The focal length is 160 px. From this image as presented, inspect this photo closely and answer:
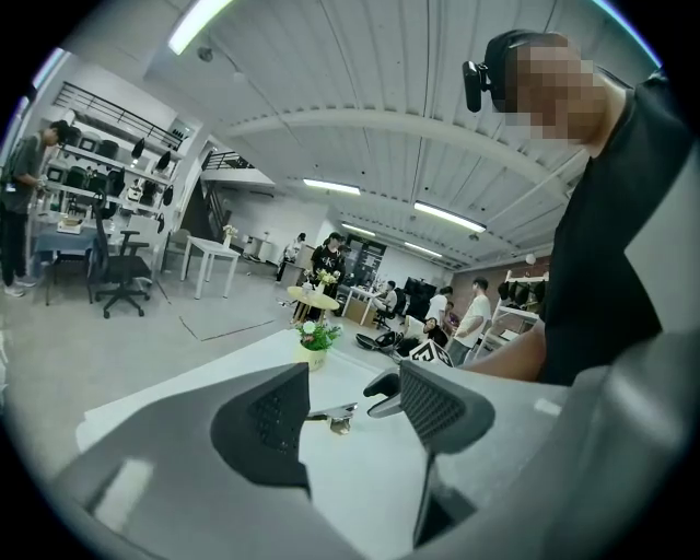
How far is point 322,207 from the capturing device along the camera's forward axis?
4333 millimetres

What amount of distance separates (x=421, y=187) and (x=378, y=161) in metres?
0.853

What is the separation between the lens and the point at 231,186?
453.4 cm

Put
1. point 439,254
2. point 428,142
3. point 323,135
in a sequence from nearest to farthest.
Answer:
point 428,142, point 323,135, point 439,254

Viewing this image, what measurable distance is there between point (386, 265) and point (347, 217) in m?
1.810

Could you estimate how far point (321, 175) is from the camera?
328.4 centimetres

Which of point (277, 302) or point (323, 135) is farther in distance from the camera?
point (277, 302)

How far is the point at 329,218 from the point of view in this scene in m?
4.444

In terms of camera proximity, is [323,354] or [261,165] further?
[261,165]

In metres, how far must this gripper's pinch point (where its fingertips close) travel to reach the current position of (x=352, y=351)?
2.448

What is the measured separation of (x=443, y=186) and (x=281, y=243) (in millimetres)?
4219

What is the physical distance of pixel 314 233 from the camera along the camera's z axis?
4403 millimetres

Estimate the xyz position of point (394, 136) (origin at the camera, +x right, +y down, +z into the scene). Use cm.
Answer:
(52.2, -178.0, 160.7)

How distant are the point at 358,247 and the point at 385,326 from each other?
221.1 cm

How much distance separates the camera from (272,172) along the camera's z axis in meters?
3.393

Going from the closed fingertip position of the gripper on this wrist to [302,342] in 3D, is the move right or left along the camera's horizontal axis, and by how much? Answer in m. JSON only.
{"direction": "left", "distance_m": 0.168}

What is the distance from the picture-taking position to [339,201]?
4.218m

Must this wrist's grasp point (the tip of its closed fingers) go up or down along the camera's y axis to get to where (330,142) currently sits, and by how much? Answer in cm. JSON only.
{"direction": "up", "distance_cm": 219.4}

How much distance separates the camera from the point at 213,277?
2740 millimetres

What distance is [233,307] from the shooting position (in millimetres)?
2131

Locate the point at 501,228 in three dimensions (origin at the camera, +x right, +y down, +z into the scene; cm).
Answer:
(275.5, -98.6, 235.4)

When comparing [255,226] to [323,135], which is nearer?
[323,135]

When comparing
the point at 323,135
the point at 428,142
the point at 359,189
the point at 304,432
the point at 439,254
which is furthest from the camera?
the point at 439,254

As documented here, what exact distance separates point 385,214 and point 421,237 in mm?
1225

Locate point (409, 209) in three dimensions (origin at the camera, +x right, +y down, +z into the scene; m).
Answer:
(1.242, -1.546, 3.276)

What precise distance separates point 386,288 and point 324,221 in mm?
2459

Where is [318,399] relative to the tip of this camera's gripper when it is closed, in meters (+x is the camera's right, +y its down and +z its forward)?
(-0.100, 0.282, 0.296)
